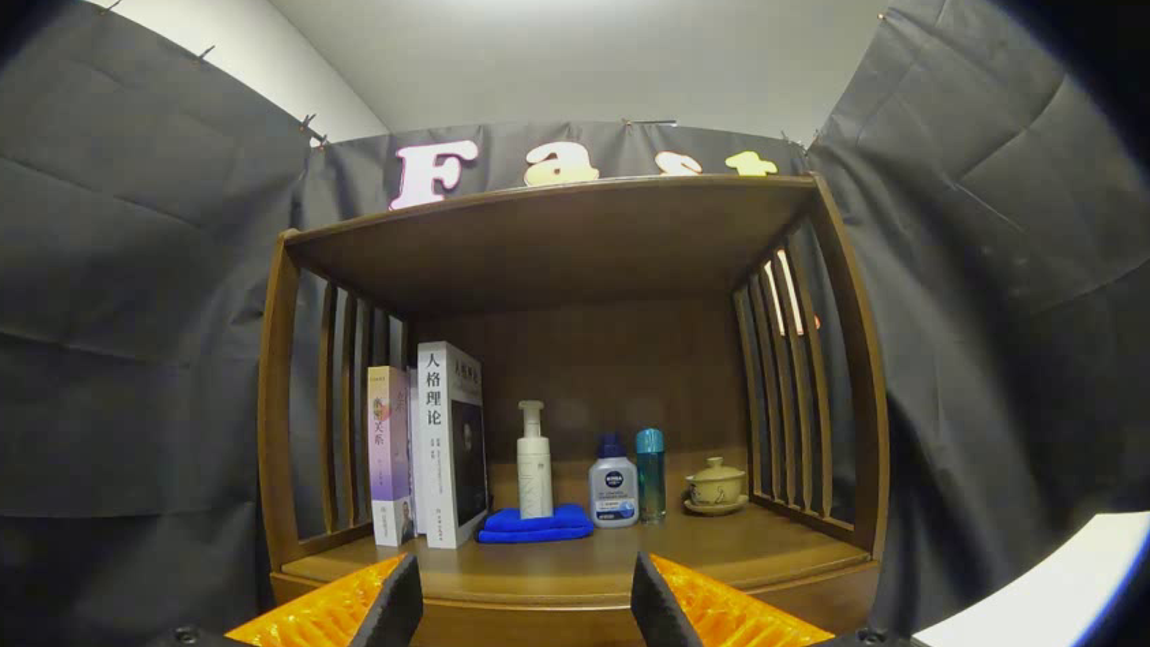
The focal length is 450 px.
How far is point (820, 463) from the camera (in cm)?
39.3
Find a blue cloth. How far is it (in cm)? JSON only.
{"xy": [566, 524], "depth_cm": 49.7}
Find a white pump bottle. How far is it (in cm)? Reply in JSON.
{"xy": [531, 445], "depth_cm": 56.7}
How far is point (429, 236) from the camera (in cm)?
42.8
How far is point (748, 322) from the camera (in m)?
0.614
